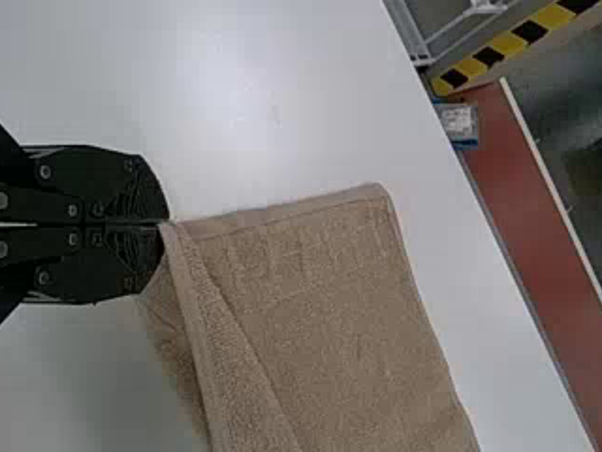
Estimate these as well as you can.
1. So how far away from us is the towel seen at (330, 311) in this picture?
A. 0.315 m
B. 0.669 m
A. 0.315 m
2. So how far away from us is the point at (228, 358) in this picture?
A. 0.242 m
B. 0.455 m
A. 0.242 m
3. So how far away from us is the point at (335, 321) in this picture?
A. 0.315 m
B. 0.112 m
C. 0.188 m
A. 0.315 m
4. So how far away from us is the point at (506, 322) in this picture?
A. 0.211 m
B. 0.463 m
B. 0.463 m
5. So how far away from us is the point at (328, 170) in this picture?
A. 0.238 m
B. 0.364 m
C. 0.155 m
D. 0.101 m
B. 0.364 m
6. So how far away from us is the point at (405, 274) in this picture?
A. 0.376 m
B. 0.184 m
A. 0.376 m
